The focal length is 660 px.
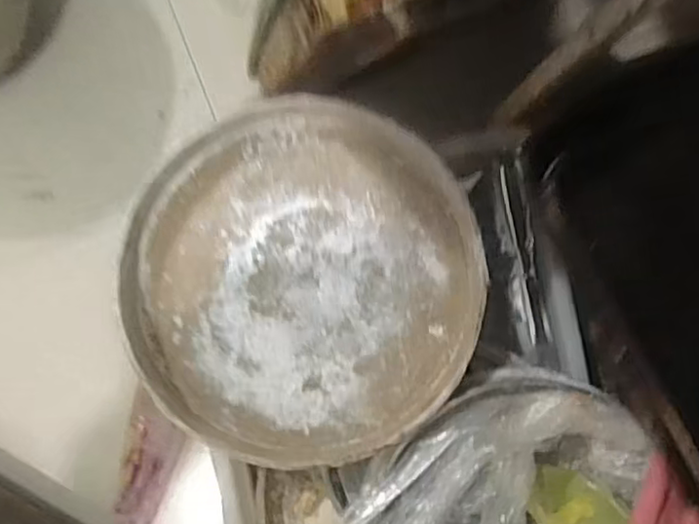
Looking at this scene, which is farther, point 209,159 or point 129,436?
point 129,436

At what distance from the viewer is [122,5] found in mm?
913

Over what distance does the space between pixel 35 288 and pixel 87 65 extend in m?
0.305

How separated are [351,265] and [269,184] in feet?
0.359

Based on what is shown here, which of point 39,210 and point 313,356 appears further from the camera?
point 39,210

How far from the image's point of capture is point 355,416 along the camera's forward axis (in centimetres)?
62.3

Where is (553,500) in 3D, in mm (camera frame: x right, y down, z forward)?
(189, 221, 605)

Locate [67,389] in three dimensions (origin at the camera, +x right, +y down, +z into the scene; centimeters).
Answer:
(-37.6, 17.0, 90.9)

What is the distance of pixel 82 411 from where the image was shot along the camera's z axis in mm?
907

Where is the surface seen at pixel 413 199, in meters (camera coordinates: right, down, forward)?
(0.062, -0.060, 0.636)

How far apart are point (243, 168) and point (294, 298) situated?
133mm

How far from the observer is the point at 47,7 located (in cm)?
89.4

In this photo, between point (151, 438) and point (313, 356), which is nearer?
point (313, 356)

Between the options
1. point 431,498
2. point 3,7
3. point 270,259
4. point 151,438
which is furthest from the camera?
point 151,438

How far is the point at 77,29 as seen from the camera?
0.907 meters

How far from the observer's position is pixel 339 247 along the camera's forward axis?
0.625 m

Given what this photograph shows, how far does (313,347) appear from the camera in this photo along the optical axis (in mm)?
620

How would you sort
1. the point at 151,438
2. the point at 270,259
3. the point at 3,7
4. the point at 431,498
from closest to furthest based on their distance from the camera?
the point at 431,498 < the point at 270,259 < the point at 3,7 < the point at 151,438

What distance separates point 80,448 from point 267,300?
0.450m

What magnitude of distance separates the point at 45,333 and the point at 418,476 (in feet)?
1.906

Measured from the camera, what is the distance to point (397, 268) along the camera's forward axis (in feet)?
2.052

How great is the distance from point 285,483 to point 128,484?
0.276 m

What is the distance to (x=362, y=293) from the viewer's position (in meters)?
0.621
